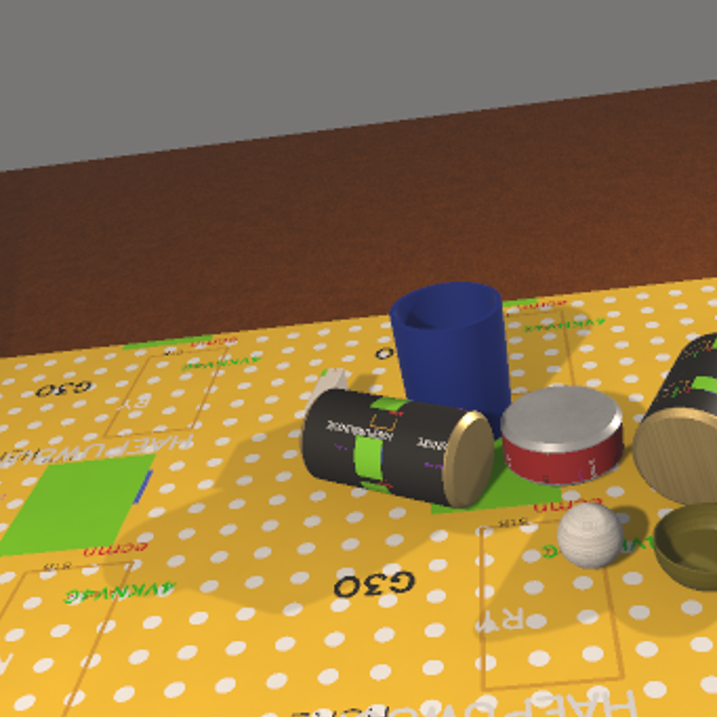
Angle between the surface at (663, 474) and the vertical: 0°
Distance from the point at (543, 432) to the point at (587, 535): 11.4 cm
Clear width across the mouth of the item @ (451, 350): 7.4 cm
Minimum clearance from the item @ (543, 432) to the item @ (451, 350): 1.1 cm
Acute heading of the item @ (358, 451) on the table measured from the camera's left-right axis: 33°
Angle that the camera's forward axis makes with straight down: 63°
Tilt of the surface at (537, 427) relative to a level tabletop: 0°
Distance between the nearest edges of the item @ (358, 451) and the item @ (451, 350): 1.4 cm
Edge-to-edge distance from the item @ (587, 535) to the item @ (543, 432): 5.8 cm
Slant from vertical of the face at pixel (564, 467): 0°
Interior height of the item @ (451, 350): 9.3 cm
